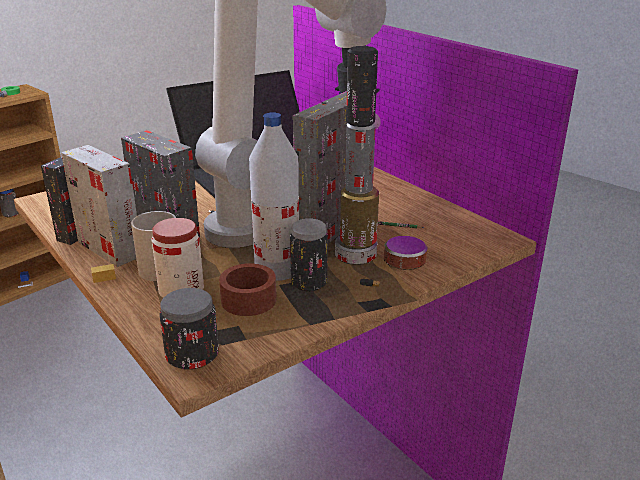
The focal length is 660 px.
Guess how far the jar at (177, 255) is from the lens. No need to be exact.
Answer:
4 feet
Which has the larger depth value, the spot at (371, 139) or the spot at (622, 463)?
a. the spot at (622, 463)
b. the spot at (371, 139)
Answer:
a
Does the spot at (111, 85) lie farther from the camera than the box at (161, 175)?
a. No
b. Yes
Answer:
b
